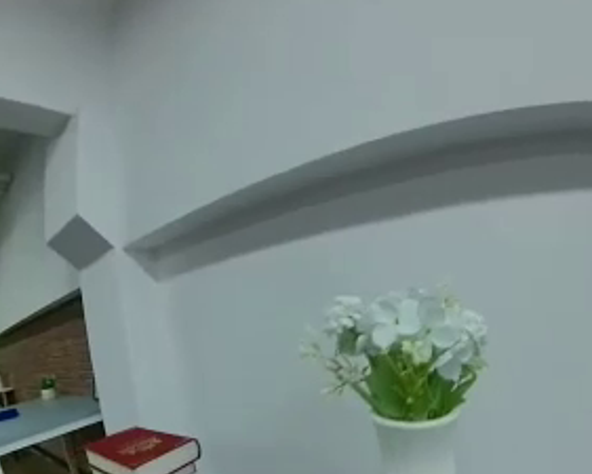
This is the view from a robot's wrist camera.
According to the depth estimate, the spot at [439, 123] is 28.5 inches from the camera.
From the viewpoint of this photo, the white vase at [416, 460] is 8.0 inches away.
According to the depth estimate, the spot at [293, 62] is 37.9 inches from the camera.
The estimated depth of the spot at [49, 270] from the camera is 73.0 inches.
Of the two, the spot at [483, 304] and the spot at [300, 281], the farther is the spot at [300, 281].
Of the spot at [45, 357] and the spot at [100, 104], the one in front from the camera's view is the spot at [100, 104].
